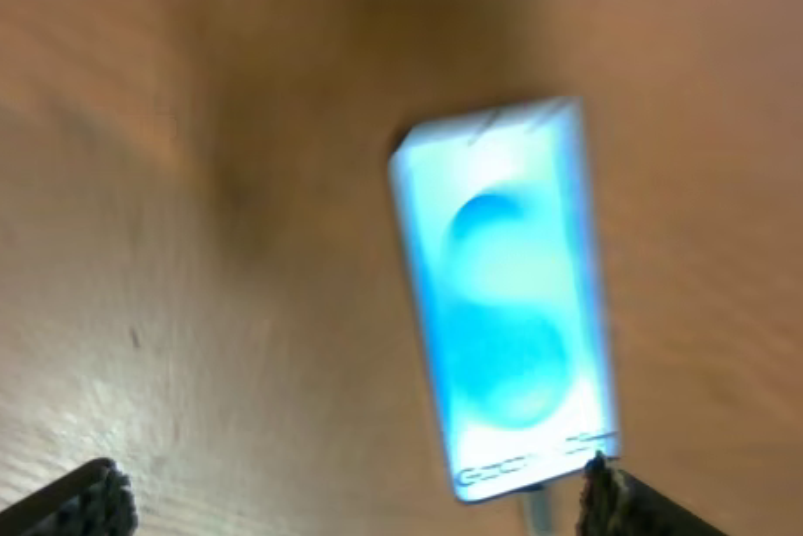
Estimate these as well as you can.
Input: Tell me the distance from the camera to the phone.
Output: 23.3 cm
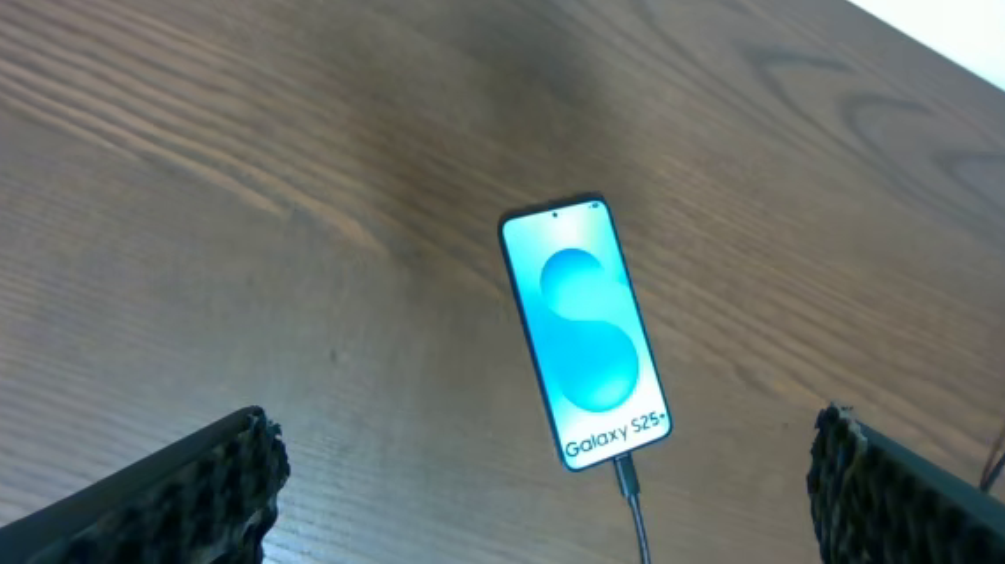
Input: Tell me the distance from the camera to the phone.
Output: 35.9 cm
